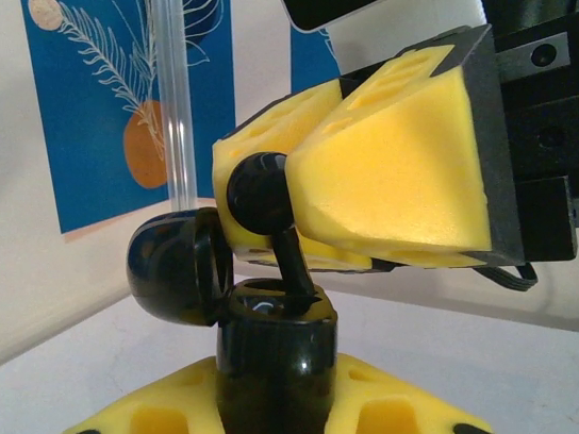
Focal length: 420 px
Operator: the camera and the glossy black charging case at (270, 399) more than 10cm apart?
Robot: Nope
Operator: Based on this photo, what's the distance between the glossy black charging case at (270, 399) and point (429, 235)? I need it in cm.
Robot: 3.9cm
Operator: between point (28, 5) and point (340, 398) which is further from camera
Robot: Point (28, 5)
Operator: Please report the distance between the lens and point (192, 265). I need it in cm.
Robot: 6.6cm
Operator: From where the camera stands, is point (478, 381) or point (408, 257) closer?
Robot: Point (408, 257)
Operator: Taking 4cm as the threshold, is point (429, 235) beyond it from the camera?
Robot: Yep
